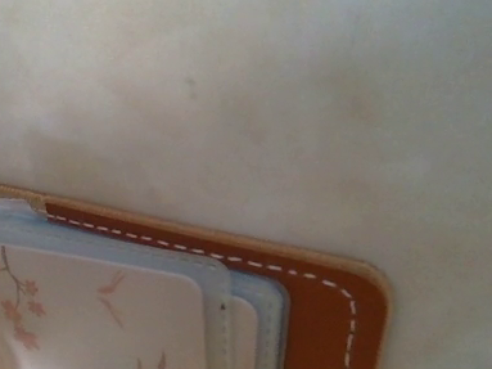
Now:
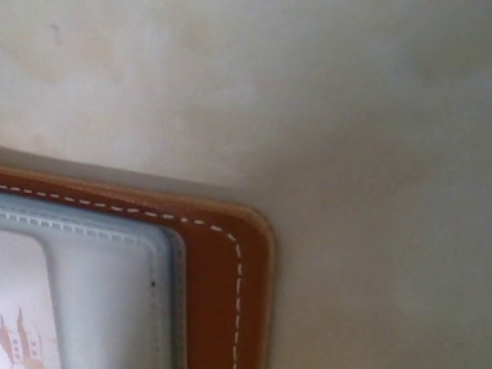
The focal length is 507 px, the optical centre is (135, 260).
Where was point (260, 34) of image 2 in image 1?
[446, 109]
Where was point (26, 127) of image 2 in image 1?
[141, 179]
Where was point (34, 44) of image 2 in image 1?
[162, 96]
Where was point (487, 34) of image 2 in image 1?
out of view
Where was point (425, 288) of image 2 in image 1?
out of view
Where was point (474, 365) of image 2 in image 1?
out of view
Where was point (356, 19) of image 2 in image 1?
out of view
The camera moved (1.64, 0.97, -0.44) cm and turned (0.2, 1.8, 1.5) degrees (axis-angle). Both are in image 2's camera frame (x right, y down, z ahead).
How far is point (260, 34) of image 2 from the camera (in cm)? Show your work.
Same point in image 1: (446, 109)
Lens distortion: small
Without the rotation = (446, 109) rotated by (-0.2, -1.8, -1.5) degrees = (420, 106)
Shift in x = 420 - 260 = 160 px
Pixels from centre = 420 - 135 = 285 px
Depth = (focal length * move right - pixels from centre * move ahead) / shift = (507 * 1.64 - 285 * (-0.44)) / 160 = (831.48 - (-125.4)) / 160 = 956.88 / 160 = 6.0 cm
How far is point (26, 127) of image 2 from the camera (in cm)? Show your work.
Same point in image 1: (141, 179)
Lens distortion: small
Without the rotation = (141, 179) rotated by (-0.2, -1.8, -1.5) degrees = (123, 181)
Shift in x = 123 - 26 = 97 px
Pixels from centre = 123 - 135 = -12 px
Depth = (focal length * move right - pixels from centre * move ahead) / shift = (507 * 1.64 - (-12) * (-0.44)) / 97 = (831.48 - 5.28) / 97 = 826.2 / 97 = 8.5 cm
